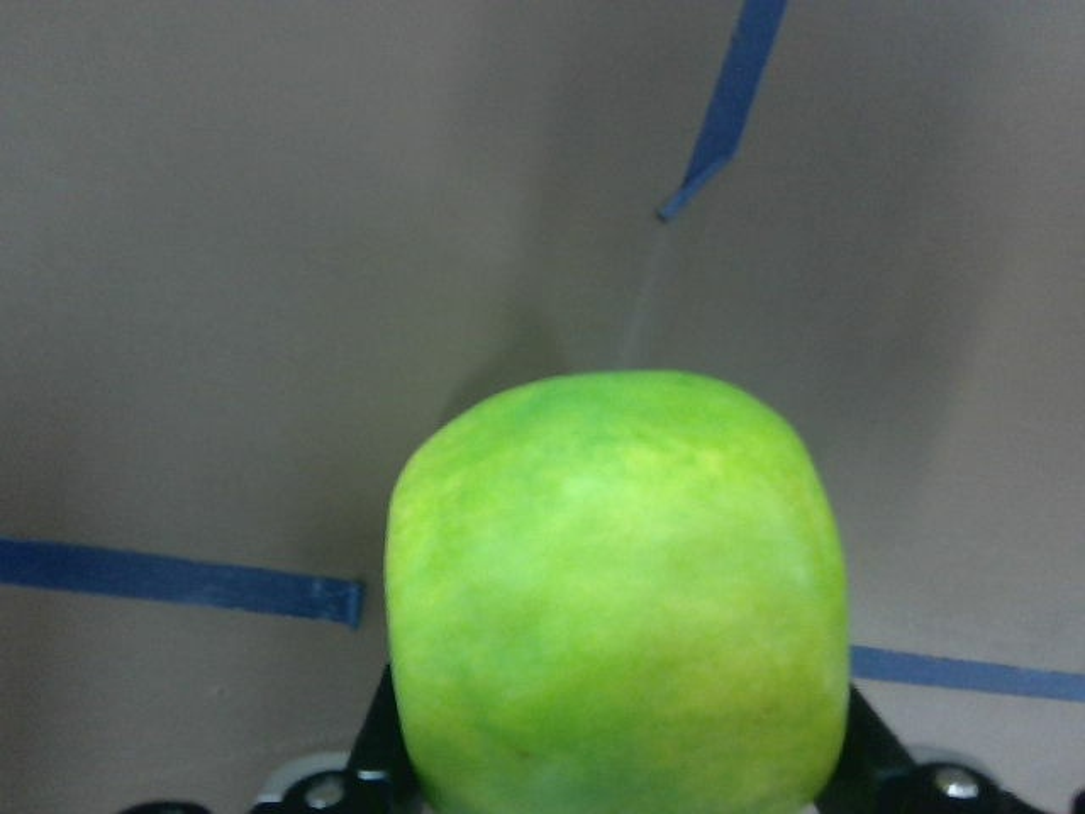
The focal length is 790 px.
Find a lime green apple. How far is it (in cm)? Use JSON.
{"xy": [616, 589], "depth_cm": 10.3}
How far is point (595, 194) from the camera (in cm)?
16.7
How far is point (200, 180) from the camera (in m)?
0.143
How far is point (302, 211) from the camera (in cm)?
15.0
